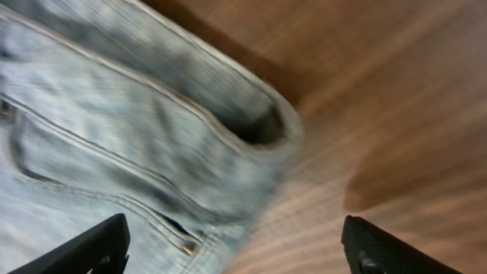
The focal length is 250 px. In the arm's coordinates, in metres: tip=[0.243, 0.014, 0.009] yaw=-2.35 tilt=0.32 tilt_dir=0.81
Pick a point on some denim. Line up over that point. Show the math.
Denim: pixel (149, 134)
Where the gripper would land: (252, 201)
Gap right in the picture: about -0.047 m
Gap up in the picture: about 0.027 m
Picture right, in the arm's axes = (cos(yaw), sin(yaw)) = (cos(-2.35), sin(-2.35)) = (-0.703, -0.711)
Picture up, in the arm's axes = (-sin(yaw), cos(yaw)) = (0.711, -0.703)
Move = gap right * picture right + gap up * picture up = -0.047 * (-0.703, -0.711) + 0.027 * (0.711, -0.703) = (0.052, 0.014) m
Goal = tip + move = (0.243, 0.014) + (0.052, 0.014) = (0.295, 0.028) m
Length of the move = sqrt(0.052^2 + 0.014^2) = 0.054 m
Lined up before the move (within 0.02 m)? 0.054 >= 0.02, so no
